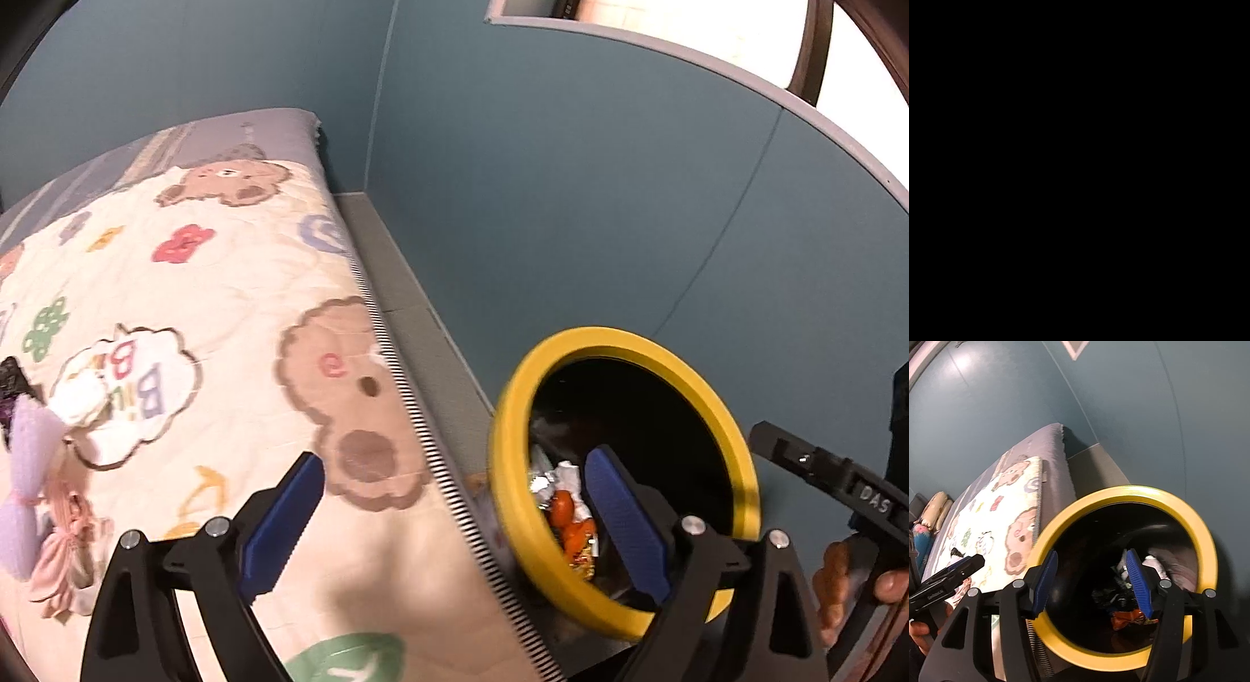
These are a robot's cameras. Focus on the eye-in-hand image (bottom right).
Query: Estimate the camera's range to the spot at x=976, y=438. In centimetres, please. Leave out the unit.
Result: 139.1
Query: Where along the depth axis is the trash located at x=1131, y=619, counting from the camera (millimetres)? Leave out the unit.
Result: 292
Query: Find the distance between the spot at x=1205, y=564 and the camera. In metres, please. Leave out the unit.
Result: 0.127
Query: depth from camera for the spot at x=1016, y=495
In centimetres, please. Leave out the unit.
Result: 51.2
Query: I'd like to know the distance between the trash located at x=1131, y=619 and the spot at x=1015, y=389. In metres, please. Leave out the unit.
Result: 1.835
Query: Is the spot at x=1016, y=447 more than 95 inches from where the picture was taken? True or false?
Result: False
